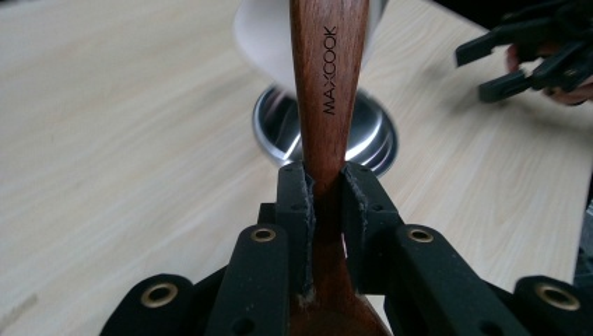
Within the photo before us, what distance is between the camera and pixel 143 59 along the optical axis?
31.4cm

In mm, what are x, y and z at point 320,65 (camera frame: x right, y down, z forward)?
(7, -27, 79)

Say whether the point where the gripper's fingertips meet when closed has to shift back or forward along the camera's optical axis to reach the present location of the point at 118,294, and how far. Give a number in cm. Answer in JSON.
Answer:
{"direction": "forward", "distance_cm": 7.5}

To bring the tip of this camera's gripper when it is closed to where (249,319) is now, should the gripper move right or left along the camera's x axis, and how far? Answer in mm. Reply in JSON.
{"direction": "left", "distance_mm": 18}

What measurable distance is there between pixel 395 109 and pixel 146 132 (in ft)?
0.846

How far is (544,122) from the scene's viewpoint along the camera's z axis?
382mm

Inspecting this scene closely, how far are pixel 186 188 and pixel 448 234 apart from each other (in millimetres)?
222

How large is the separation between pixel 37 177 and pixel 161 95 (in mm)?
120

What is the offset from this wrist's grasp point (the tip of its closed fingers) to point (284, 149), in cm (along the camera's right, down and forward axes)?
(-2.0, -2.3, 16.0)

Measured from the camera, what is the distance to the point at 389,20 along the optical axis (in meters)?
0.464

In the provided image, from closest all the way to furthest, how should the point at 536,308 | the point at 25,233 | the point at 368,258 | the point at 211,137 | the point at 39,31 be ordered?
the point at 536,308, the point at 368,258, the point at 25,233, the point at 211,137, the point at 39,31

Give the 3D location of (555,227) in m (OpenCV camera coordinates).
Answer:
(0.249, 0.058, 0.287)

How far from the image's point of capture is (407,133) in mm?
324

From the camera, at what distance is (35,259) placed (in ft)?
0.625

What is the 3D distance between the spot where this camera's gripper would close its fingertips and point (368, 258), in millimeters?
41

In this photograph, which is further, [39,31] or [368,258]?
[39,31]

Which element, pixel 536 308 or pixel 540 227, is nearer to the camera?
pixel 536 308

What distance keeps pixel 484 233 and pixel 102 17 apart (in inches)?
18.02

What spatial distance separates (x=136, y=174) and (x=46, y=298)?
3.78 inches

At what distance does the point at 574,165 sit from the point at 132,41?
0.515m

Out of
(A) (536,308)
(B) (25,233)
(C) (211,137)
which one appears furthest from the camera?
(C) (211,137)

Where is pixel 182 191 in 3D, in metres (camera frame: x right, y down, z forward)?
(-0.088, 0.019, 0.236)

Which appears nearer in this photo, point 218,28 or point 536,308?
point 536,308

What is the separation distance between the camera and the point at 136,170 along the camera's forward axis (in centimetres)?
23.9

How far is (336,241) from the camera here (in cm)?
9.5

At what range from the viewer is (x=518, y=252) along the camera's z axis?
262 mm

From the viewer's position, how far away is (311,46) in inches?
3.06
